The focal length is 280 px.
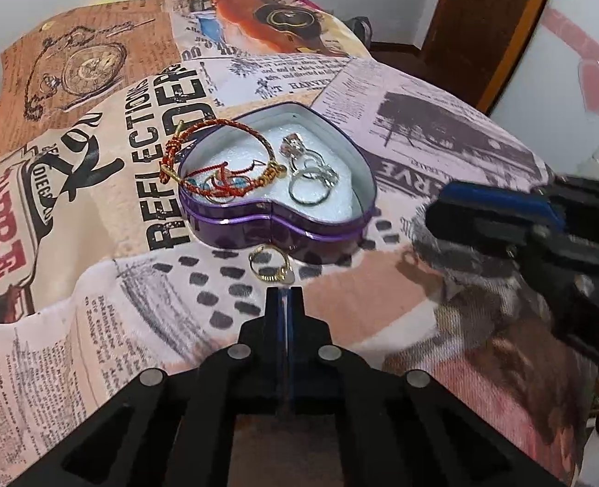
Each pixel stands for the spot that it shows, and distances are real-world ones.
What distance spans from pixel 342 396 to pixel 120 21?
669 millimetres

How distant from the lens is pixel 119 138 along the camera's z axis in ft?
0.56

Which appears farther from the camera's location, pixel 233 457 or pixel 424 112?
pixel 424 112

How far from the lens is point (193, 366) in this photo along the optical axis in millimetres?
105

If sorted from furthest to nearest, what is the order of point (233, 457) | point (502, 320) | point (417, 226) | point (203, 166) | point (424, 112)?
1. point (424, 112)
2. point (417, 226)
3. point (203, 166)
4. point (502, 320)
5. point (233, 457)

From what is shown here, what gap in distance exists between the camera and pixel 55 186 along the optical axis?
0.17 meters

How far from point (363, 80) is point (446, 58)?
192.9 cm

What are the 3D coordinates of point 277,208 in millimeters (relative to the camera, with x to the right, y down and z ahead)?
(-10, -15, 124)

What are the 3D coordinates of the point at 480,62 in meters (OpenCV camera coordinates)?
(1.197, -1.133, 1.270)

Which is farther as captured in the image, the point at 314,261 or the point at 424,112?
the point at 424,112

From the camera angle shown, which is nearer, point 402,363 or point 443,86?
point 402,363

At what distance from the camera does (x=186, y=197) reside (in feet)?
0.41

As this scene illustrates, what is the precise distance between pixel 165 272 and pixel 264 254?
2.02 inches

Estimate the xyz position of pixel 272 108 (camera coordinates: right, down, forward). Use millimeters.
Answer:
(-17, -85, 165)

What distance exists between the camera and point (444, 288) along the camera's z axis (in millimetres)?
138

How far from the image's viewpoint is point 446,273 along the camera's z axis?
0.14 meters

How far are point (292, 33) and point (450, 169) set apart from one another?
506mm

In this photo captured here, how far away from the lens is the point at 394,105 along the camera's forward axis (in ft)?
0.77

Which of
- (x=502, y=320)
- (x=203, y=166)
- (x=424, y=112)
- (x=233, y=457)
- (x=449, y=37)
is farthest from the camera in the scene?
(x=449, y=37)

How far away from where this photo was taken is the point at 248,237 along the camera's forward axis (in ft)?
0.46

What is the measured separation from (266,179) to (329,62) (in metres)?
0.21

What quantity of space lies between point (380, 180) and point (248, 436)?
16.4 centimetres

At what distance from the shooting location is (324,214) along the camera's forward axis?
13.3 cm
